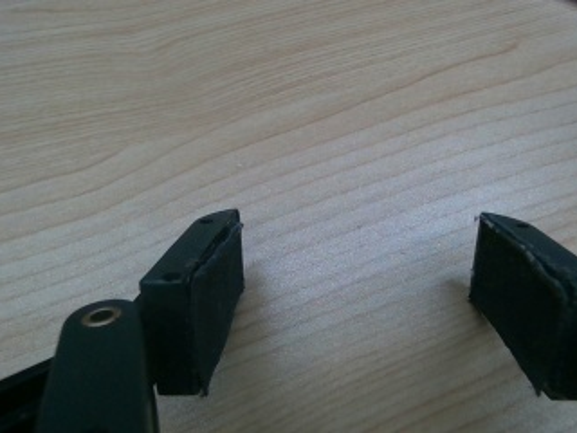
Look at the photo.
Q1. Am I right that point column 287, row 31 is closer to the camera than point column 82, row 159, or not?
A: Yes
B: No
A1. B: No

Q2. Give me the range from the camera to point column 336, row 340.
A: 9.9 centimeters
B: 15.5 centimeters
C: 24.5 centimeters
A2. A: 9.9 centimeters

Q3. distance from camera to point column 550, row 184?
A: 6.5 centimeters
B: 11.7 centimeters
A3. B: 11.7 centimeters

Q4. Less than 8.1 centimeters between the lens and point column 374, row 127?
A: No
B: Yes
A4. A: No

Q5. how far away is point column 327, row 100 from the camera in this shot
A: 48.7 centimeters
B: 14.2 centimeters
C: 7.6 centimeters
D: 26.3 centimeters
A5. B: 14.2 centimeters

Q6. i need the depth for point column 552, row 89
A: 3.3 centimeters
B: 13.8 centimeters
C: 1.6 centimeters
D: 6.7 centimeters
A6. B: 13.8 centimeters

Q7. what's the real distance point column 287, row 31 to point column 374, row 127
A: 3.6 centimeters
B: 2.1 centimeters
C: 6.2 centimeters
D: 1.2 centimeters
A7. C: 6.2 centimeters

